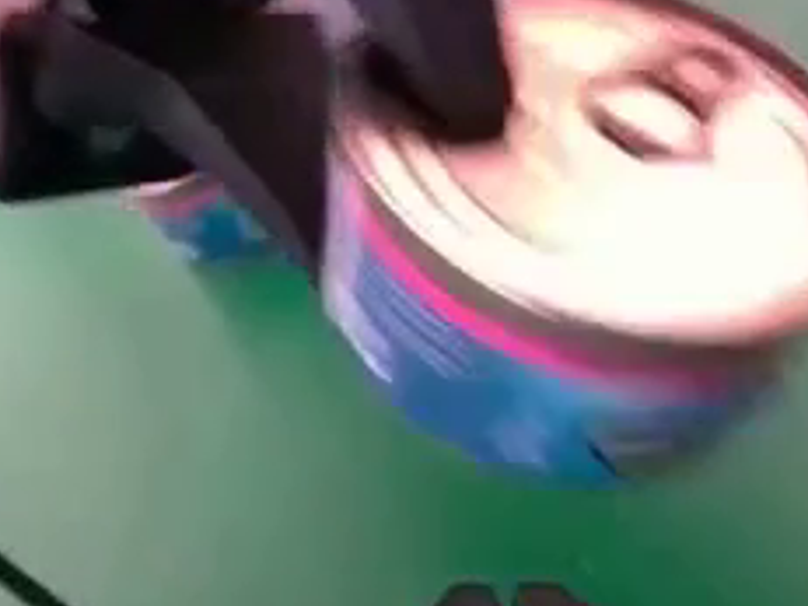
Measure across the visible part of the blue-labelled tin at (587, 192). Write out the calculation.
True span ≈ 8.6 cm
Edges: (406, 410), (727, 26)
Apparent span = √((727 - 406)² + (410 - 26)²) = 500 px
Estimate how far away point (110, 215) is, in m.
0.509
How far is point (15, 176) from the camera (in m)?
0.252
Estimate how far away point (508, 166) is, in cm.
16.7
